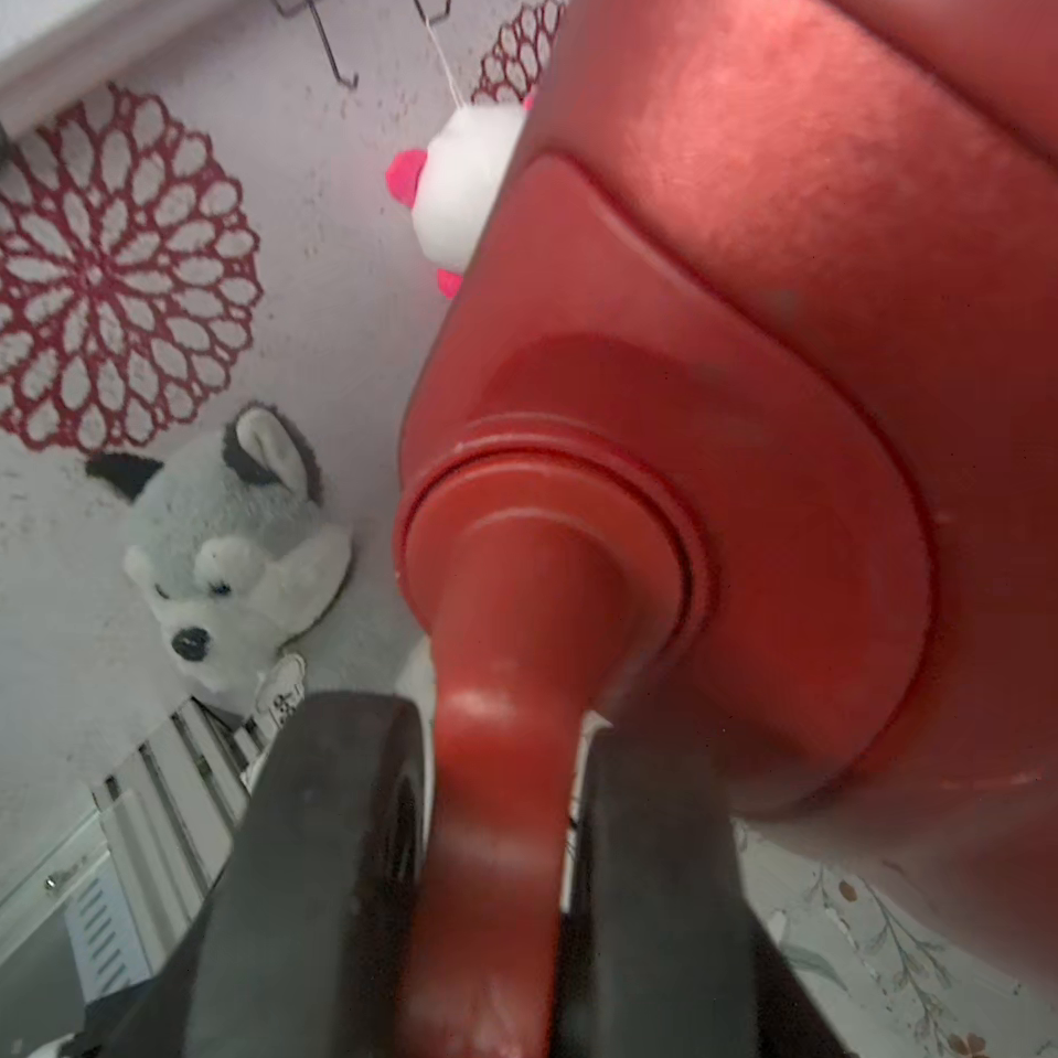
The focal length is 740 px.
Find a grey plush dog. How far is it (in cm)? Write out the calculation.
Location: (249, 574)
Endpoints: (159, 628), (354, 548)
Apparent size = √((354 − 159)² + (628 − 548)²) = 211 px
Real size ≈ 10.2 cm
Distance from the camera = focal length × real size ÷ apparent size = 740 × 10.2 ÷ 211 = 35.8 cm
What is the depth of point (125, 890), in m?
0.484
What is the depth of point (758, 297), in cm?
8.1
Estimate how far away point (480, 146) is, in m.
0.484
